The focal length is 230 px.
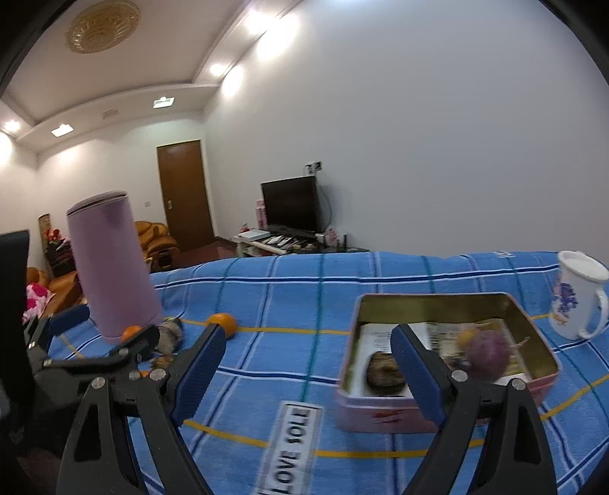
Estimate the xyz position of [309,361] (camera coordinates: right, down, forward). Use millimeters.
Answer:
(2, 108, 238)

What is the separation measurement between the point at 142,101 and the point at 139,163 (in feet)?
3.887

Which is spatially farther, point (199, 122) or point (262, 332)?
point (199, 122)

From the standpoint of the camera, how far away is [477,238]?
3.312 feet

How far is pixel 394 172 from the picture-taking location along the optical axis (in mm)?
1304

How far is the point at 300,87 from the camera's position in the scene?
1.636 m

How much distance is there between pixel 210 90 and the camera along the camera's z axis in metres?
2.899

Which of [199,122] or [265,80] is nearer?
[265,80]

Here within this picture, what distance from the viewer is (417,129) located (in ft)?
3.543

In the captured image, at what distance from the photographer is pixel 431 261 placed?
313 millimetres

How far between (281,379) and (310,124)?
1.959 m

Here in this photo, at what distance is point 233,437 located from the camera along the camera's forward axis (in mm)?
149

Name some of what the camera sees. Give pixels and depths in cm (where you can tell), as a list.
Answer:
- pink tin (380, 415): 13.6 cm
- white flowered mug (578, 297)
- purple fruit (487, 354): 14.4 cm

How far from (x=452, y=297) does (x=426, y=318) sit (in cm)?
4.5

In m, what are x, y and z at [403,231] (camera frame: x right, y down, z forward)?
(0.611, -0.196, 1.384)

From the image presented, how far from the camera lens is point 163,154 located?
3.422m

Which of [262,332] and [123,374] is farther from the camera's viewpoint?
[262,332]

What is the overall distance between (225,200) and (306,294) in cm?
367.2
